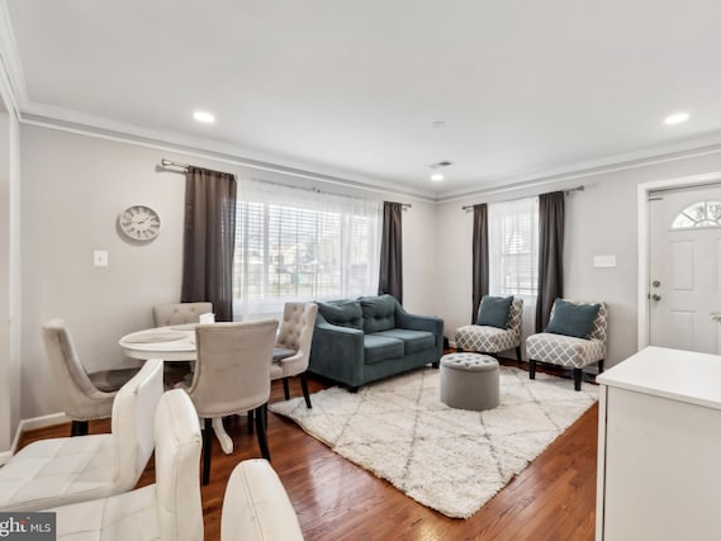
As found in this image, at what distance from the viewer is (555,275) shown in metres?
4.33

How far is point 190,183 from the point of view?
11.7 feet

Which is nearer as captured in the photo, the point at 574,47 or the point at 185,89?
the point at 574,47

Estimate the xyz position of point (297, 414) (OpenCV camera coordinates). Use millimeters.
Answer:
(-529, 1219, 3069)

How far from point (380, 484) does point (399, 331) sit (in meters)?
2.51

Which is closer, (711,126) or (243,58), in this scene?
(243,58)

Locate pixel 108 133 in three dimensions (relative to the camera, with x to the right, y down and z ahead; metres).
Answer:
(-2.16, -1.17, 3.19)

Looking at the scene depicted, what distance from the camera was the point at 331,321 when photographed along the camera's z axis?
4.10 meters

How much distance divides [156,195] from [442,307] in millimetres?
4209

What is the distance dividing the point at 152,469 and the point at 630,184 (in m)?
5.04

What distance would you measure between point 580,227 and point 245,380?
409 centimetres

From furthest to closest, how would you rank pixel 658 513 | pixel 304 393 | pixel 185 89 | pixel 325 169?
pixel 325 169 > pixel 304 393 > pixel 185 89 > pixel 658 513

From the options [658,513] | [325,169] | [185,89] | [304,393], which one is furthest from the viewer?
[325,169]

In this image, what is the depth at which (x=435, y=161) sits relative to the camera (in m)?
4.20

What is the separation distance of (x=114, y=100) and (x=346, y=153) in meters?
2.08

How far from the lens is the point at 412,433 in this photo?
2700 mm

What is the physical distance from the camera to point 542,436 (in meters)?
2.64

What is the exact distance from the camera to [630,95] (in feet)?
8.38

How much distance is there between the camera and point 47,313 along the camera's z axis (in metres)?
2.96

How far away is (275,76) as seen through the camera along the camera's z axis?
7.98ft

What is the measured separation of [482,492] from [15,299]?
132 inches

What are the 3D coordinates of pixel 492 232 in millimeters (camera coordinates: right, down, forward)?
(1886, -541, 5080)

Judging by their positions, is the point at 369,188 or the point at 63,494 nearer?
the point at 63,494
